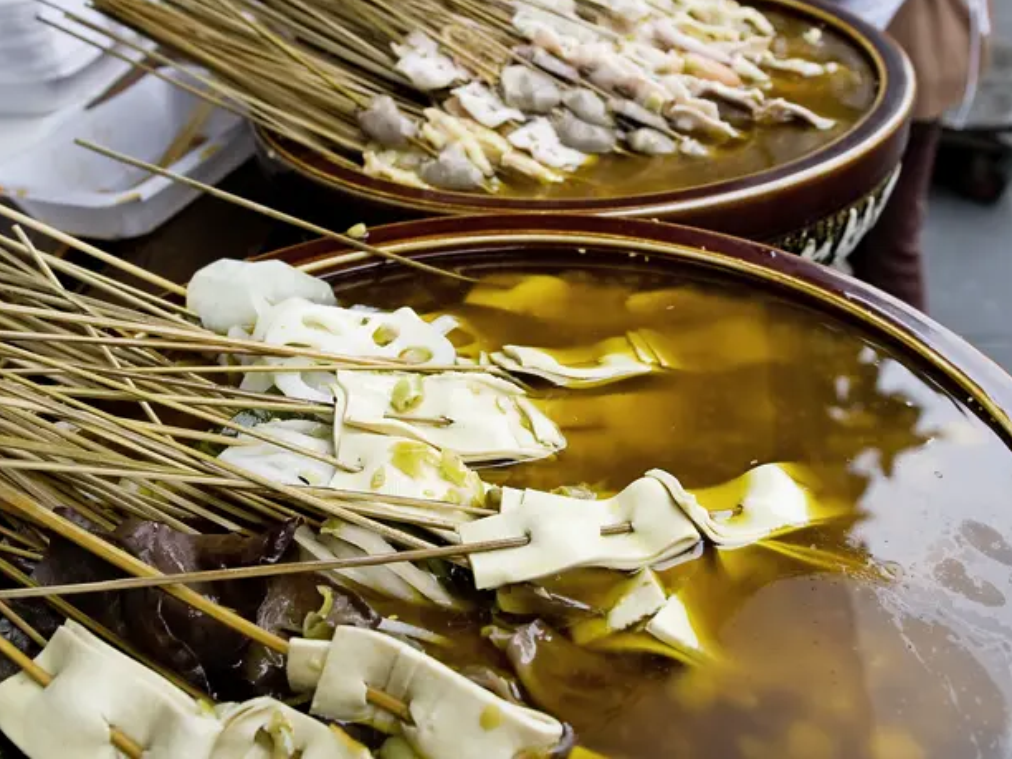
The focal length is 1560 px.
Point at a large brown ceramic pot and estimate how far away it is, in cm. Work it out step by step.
Location: (730, 199)
Endpoints: (278, 199), (903, 134)
Apparent size = sqrt((903 - 278)^2 + (199 - 134)^2) = 628 px
True size: about 33.4 cm
Depth = focal length * true size / apparent size = 1560 * 33.4 / 628 = 83.0 cm
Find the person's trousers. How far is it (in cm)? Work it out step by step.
Location: (902, 225)
Endpoints: (887, 291), (926, 123)
Apparent size = sqrt((926 - 887)^2 + (291 - 123)^2) = 172 px
True size: about 15.4 cm
Depth = focal length * true size / apparent size = 1560 * 15.4 / 172 = 139.7 cm
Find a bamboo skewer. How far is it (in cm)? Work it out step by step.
Location: (267, 212)
Endpoints: (75, 139), (472, 281)
Apparent size = sqrt((472 - 75)^2 + (281 - 139)^2) = 422 px
True size: about 20.3 cm
Depth = focal length * true size / apparent size = 1560 * 20.3 / 422 = 75.0 cm
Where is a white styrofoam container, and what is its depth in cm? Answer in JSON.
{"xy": [119, 186], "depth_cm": 100.5}
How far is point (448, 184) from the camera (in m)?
0.84
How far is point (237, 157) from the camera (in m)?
1.00
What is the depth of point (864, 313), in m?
0.73
